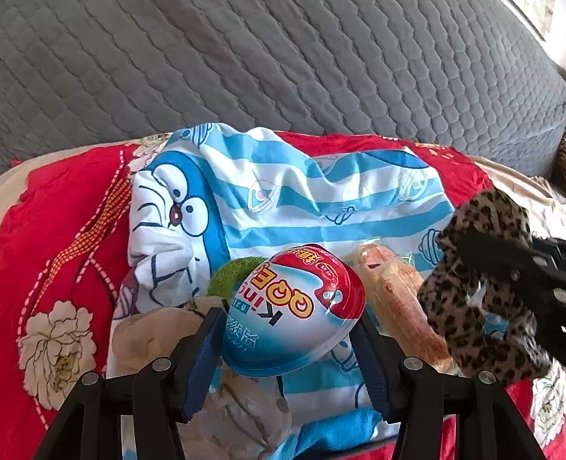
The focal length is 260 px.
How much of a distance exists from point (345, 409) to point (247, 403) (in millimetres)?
83

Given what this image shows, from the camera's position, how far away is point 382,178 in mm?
231

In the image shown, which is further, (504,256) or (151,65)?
(151,65)

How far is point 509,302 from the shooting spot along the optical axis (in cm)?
8.6

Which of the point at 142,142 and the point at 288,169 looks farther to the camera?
the point at 142,142

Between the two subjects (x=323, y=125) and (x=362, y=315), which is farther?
(x=323, y=125)

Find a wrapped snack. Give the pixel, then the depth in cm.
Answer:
[400,302], 14.6 cm

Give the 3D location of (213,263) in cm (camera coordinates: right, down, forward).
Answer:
(-6.0, 2.9, 22.1)

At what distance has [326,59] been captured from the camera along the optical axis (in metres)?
0.394

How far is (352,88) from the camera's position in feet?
1.429

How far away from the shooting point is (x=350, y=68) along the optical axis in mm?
410

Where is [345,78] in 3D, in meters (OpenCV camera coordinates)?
(0.113, -0.287, 0.421)

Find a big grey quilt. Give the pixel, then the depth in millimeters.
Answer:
(273,48), 365 millimeters

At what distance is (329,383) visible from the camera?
155mm

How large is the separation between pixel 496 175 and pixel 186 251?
67.8cm

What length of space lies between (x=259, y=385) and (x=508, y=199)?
0.500 ft

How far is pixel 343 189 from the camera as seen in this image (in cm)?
23.2

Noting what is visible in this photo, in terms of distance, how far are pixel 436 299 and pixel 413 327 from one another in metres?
0.026

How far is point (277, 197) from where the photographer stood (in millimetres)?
235

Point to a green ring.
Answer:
[231, 272]
